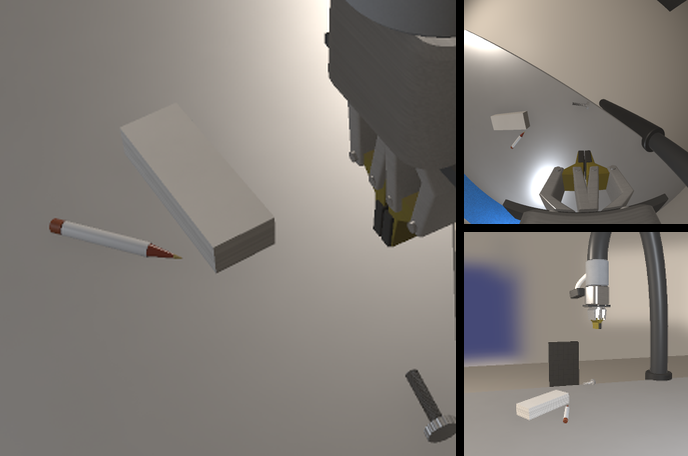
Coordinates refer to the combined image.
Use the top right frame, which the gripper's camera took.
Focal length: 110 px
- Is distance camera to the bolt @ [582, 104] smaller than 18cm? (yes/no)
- no
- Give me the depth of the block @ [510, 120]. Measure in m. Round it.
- approx. 0.27m
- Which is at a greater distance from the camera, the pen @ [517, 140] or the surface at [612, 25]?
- the surface at [612, 25]
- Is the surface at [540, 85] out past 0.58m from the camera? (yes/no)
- no
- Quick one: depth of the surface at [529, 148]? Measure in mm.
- approx. 312mm
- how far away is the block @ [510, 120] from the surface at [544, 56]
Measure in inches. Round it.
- approx. 38in
